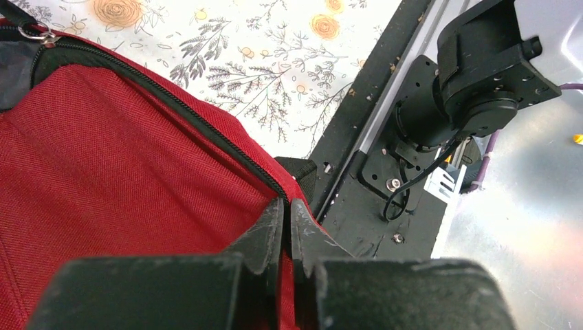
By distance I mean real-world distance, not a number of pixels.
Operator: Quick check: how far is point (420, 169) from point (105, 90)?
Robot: about 292 mm
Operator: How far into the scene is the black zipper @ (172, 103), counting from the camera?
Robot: about 155 mm
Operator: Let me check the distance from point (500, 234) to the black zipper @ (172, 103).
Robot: about 369 mm
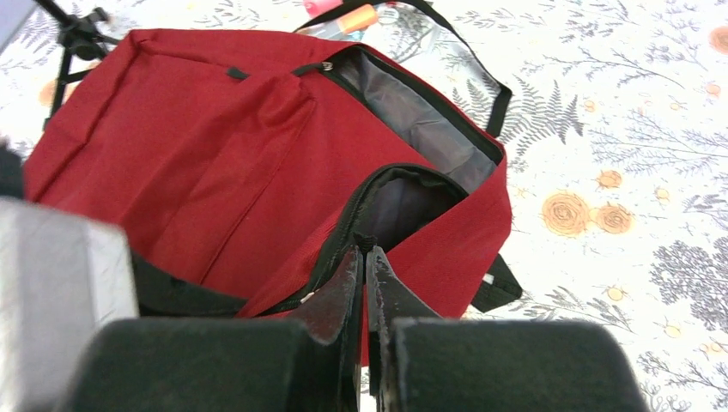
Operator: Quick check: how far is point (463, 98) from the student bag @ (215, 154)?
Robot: about 253 mm
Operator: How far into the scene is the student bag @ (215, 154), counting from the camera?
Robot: about 307 mm
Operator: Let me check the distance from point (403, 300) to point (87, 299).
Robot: about 65 mm
